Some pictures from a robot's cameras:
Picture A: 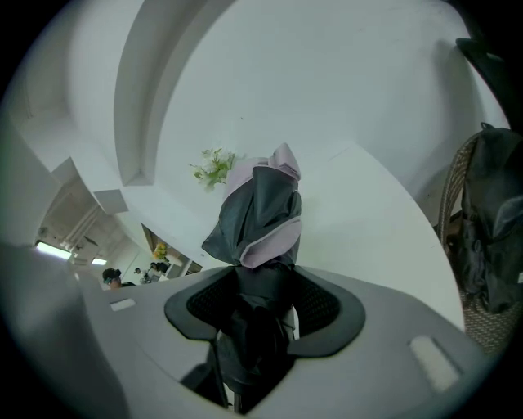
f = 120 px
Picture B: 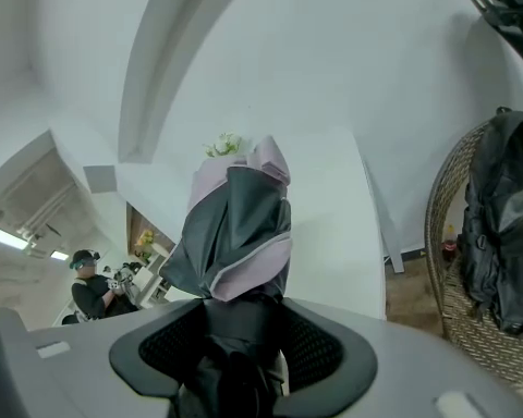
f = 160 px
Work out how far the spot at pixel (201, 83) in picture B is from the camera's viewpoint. about 52.0 cm
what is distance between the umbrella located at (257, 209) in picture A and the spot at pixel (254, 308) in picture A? about 8.0 cm
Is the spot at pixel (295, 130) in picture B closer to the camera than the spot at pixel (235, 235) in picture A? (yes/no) no
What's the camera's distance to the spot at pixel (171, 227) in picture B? about 104.2 cm
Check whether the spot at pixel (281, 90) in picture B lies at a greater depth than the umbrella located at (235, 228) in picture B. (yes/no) yes
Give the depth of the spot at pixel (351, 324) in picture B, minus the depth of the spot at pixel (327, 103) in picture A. -17.8 cm
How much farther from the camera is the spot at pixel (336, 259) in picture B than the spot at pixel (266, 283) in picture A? 13.0 cm
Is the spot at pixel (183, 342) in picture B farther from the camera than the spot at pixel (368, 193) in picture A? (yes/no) no
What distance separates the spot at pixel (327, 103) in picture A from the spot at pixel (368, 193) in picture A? about 25.6 cm
